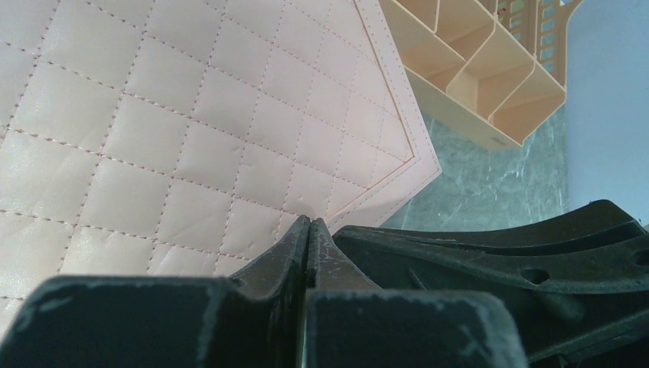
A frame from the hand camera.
Camera distance of the spot at (178, 159)? Answer in cm. Answer in a sentence.
Answer:
In camera coordinates, the spot at (178, 159) has a depth of 12.8 cm.
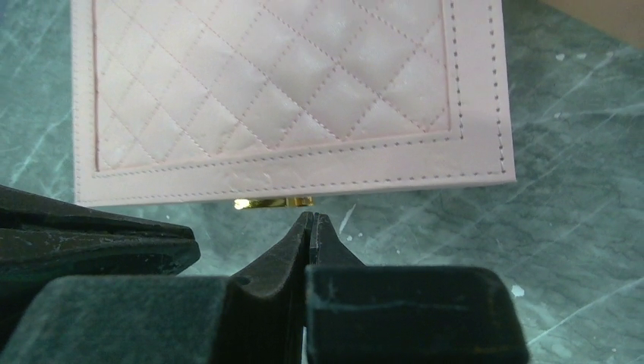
Camera distance of the spot at (14, 105)? Answer in cm. Answer in a sentence.
Answer:
In camera coordinates, the spot at (14, 105) has a depth of 39.2 cm.
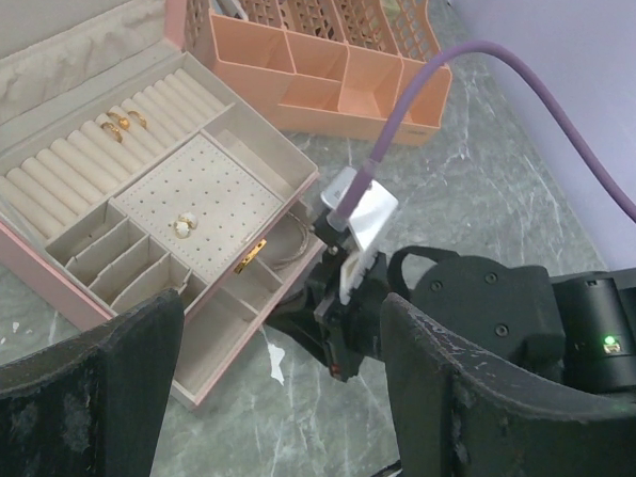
Camera distance of the spot at (297, 306)? Answer in cm. Answer in a sentence.
Answer:
In camera coordinates, the spot at (297, 306) has a depth of 37.3 cm.
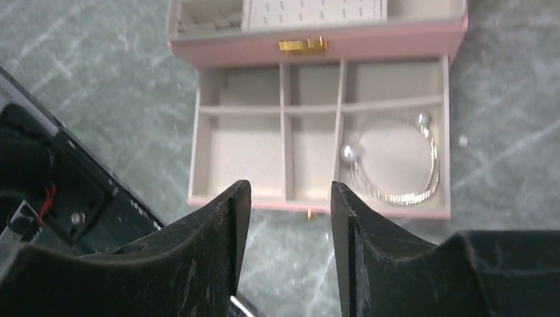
Camera distance of the spot at (229, 63)? Answer in cm. Answer in a sentence.
Answer:
In camera coordinates, the spot at (229, 63) has a depth of 29.8 cm.
